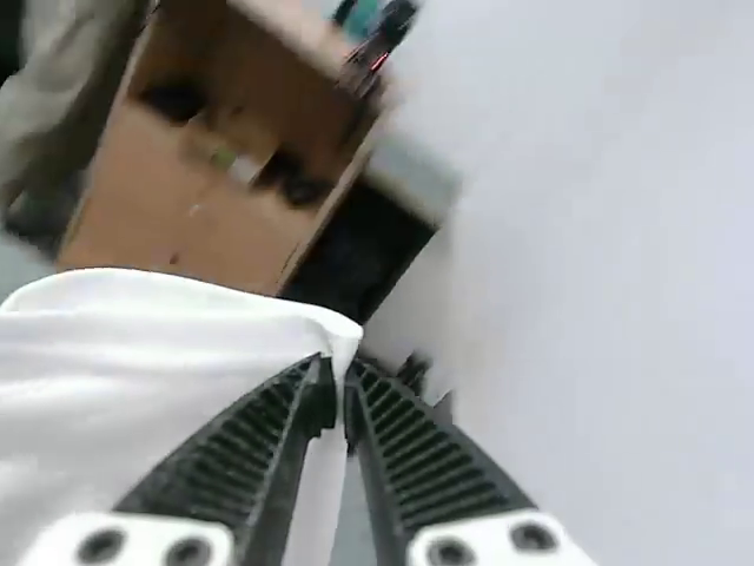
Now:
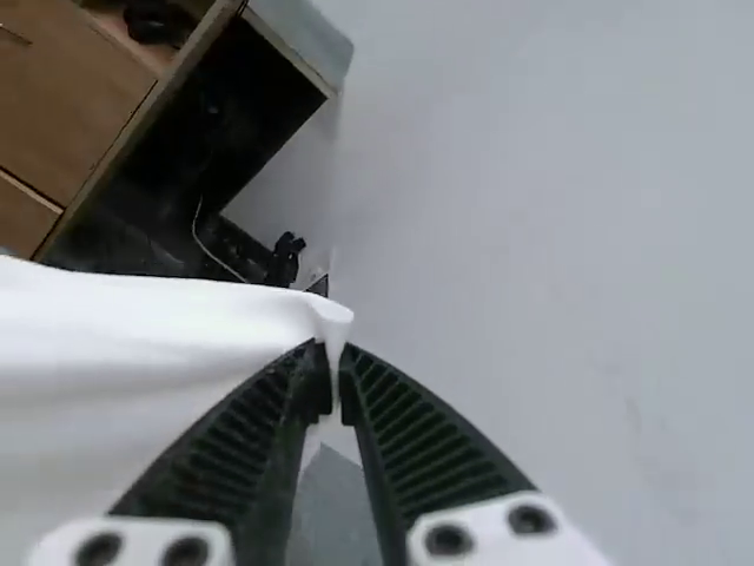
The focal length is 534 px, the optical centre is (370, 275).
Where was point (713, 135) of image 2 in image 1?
out of view
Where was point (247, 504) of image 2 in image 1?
on the gripper
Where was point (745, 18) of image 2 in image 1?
out of view
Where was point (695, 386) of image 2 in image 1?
out of view
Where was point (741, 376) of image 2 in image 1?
out of view
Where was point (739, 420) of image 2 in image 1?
out of view
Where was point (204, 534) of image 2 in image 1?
on the gripper
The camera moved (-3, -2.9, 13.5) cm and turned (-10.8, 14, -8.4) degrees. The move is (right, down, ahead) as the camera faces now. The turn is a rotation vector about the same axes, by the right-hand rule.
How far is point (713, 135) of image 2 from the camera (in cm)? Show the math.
Same point in image 1: out of view, so can't triangulate
Depth ≈ 56.7 cm
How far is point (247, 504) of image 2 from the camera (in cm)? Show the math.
Same point in image 1: it moves with the camera, so can't triangulate
Depth ≈ 8.3 cm
